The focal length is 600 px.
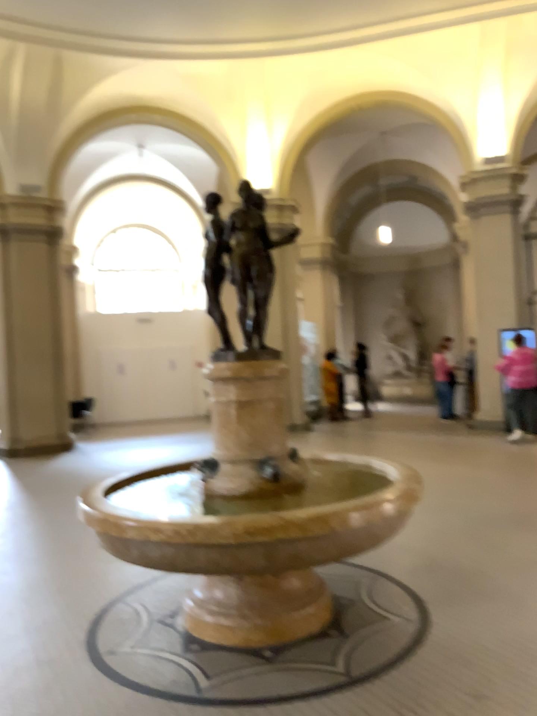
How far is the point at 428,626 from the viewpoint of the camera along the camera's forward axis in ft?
10.7

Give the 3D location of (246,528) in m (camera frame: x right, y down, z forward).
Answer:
(-0.10, 0.76, 2.67)

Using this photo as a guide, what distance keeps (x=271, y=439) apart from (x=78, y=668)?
1525 millimetres

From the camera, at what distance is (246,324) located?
11.7 ft

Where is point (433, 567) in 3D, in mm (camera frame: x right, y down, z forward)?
(1112, 1438, 4105)

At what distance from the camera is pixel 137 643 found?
326 cm

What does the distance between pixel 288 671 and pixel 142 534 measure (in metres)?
0.97

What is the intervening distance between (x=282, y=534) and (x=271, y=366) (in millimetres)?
1055

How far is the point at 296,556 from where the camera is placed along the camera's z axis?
272 cm

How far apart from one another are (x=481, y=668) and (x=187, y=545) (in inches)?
58.7

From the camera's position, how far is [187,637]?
10.8ft

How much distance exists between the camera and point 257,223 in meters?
3.47

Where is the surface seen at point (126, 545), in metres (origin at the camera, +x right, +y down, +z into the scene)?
(-0.69, 0.91, 2.91)

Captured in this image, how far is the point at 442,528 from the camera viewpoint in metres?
4.85

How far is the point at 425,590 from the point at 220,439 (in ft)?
5.27

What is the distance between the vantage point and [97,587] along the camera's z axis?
13.5ft

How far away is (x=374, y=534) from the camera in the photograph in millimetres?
2844
